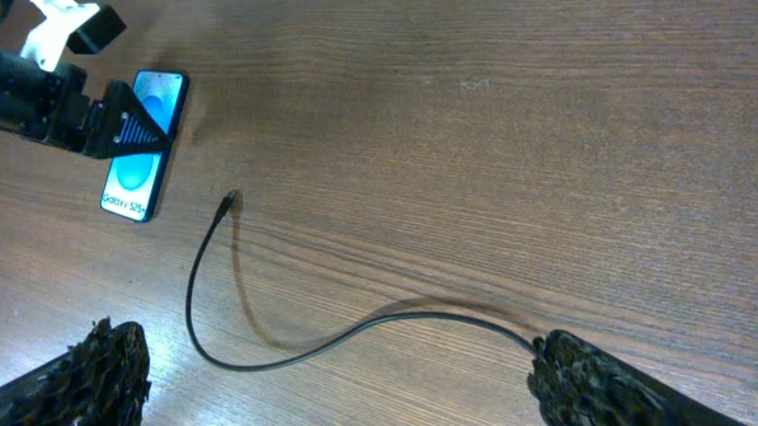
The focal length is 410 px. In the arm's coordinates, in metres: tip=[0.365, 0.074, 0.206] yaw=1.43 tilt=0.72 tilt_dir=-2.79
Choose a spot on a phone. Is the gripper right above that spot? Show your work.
Phone: at (130, 196)
Spot straight below the gripper: (465, 299)
Error right in the picture ≈ -0.334 m
Error up in the picture ≈ 0.094 m
Picture right, in the arm's axes = (cos(yaw), sin(yaw)) = (cos(1.43), sin(1.43)) = (0.140, 0.990)
Picture up, in the arm's axes = (-sin(yaw), cos(yaw)) = (-0.990, 0.140)
Move = error right × picture right + error up × picture up = -0.334 × (0.140, 0.990) + 0.094 × (-0.990, 0.140) = (-0.140, -0.318) m
Goal = tip + move = (0.365, 0.074) + (-0.140, -0.318) = (0.225, -0.244) m
Length of the move = √((-0.140)² + (-0.318)²) = 0.347 m
Lined up (within 0.02 m)? 0.347 ≥ 0.02, so no
